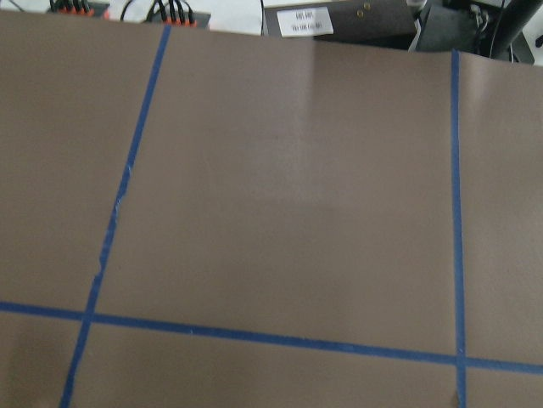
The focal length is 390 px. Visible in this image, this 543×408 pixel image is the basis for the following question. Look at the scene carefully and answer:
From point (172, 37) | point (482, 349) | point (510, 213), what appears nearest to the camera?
point (482, 349)

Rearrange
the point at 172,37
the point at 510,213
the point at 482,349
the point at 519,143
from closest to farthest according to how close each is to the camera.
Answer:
the point at 482,349 → the point at 510,213 → the point at 519,143 → the point at 172,37

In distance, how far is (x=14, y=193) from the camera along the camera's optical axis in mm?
463

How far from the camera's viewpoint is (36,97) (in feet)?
1.656

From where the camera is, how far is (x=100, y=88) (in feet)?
1.678

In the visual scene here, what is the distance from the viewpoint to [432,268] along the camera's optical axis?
17.68 inches

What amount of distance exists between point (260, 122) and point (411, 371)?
1.101 feet

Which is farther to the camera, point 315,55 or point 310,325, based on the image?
point 315,55

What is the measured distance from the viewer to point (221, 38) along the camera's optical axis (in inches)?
21.34

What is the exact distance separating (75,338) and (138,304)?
71 millimetres

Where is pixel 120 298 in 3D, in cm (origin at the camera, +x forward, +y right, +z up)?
(42.8, -16.5, -10.5)

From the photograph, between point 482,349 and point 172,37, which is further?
point 172,37

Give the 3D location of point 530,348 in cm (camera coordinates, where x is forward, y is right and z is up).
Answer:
(42.5, 28.1, -15.9)

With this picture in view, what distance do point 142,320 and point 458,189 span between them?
0.399 m

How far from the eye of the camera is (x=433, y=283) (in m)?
0.444

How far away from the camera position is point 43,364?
0.405 m

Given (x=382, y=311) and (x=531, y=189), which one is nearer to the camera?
(x=382, y=311)

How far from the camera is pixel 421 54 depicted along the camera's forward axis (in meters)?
0.541

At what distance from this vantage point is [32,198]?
46.2cm

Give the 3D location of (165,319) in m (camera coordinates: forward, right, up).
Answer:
(0.423, -0.116, -0.125)

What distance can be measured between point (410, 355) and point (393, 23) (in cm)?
47.6

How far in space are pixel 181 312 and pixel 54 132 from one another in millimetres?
277

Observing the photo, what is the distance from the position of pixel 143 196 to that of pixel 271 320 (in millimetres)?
207
